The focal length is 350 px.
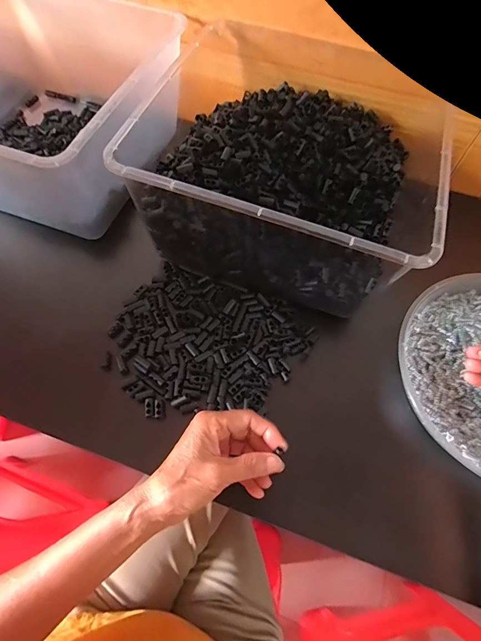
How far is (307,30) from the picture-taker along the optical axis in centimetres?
41.7

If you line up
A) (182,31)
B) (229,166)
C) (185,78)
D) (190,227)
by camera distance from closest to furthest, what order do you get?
1. (190,227)
2. (229,166)
3. (182,31)
4. (185,78)

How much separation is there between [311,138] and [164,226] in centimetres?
21.3

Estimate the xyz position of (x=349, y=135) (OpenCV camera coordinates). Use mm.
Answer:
(132, -226, 428)

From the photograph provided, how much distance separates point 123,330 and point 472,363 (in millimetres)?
361

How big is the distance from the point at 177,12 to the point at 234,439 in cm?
52.8

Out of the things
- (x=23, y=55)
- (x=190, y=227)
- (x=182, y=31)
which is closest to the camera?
(x=190, y=227)

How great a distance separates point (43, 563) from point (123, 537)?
62 mm

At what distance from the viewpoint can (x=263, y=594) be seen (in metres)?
0.456

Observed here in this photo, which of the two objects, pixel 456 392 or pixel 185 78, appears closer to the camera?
pixel 456 392

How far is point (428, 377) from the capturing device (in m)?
0.371

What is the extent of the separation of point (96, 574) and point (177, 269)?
0.305 meters

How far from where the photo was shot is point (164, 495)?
26.8cm

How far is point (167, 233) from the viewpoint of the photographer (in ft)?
1.256

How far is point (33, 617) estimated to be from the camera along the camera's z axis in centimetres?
25.9

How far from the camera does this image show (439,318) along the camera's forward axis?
0.399 metres

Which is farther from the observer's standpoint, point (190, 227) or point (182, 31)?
point (182, 31)

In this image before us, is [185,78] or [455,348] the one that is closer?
[455,348]

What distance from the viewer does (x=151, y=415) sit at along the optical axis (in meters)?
0.350

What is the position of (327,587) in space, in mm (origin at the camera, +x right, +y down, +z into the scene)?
(219, 675, 886)

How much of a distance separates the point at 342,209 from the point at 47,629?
1.588 feet

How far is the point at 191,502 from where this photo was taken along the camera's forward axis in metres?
0.270

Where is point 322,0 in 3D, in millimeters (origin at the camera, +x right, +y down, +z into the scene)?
(93, -358, 394)
